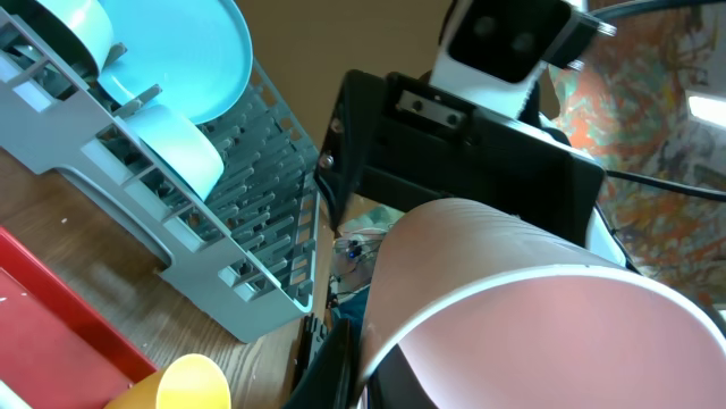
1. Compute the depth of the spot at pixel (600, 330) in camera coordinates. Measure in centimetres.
11.7
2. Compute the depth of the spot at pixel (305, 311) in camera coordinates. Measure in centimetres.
48.3
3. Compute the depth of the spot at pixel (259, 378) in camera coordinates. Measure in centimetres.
49.9
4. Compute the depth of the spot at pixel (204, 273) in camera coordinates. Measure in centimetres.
42.7
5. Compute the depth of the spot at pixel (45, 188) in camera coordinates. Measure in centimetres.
34.8
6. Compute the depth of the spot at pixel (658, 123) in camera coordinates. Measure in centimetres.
241.1
